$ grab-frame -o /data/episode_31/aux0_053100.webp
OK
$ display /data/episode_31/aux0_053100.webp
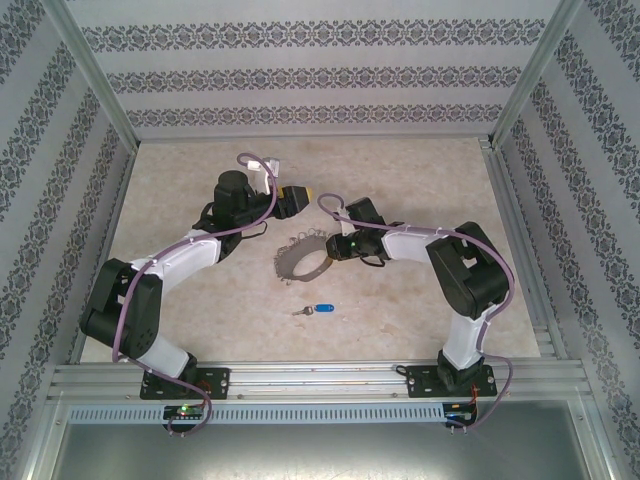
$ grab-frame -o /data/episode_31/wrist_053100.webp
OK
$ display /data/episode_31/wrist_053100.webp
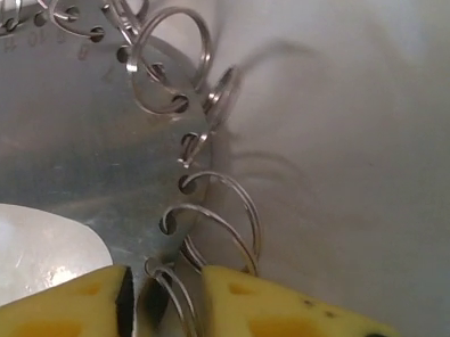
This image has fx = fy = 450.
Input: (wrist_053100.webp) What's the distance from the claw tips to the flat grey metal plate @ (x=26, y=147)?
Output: 5.0 centimeters
